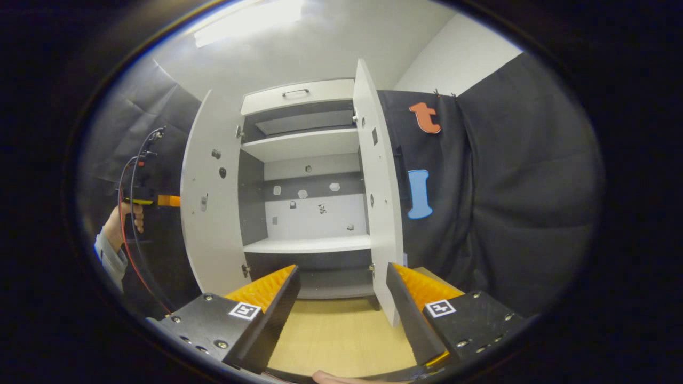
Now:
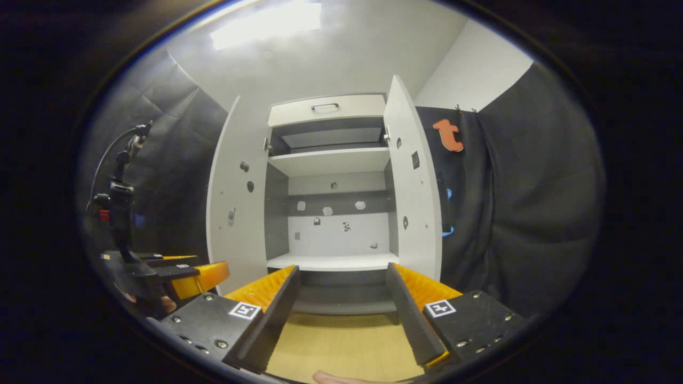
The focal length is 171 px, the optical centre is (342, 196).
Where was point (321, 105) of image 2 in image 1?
[292, 91]
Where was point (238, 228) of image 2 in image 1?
[213, 212]
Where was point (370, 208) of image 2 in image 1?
[344, 190]
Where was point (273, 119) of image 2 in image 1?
[246, 108]
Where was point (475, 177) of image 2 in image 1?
[454, 159]
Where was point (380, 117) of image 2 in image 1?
[349, 100]
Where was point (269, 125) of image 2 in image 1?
[241, 113]
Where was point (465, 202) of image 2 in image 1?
[443, 184]
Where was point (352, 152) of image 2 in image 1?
[320, 134]
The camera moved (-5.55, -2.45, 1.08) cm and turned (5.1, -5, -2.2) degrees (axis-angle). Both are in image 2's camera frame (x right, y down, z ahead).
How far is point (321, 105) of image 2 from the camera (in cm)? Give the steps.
Same point in image 1: (292, 91)
Lens distortion: too large to triangulate
Depth by eye ≈ 61.3 cm
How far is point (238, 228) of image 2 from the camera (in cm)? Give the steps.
Same point in image 1: (213, 212)
Lens distortion: too large to triangulate
Depth by eye ≈ 41.7 cm
